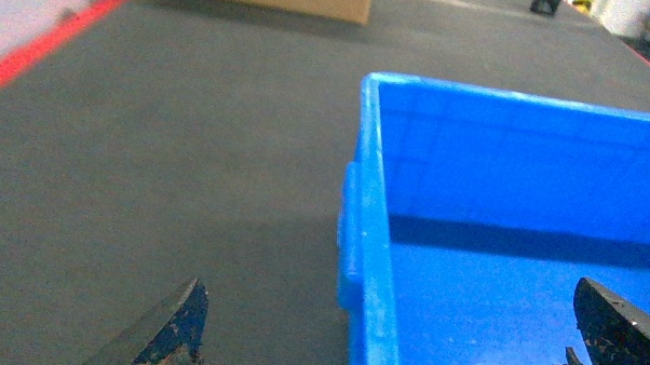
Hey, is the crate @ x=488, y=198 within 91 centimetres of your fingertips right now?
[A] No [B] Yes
B
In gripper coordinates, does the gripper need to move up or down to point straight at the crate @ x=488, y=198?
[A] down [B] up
A
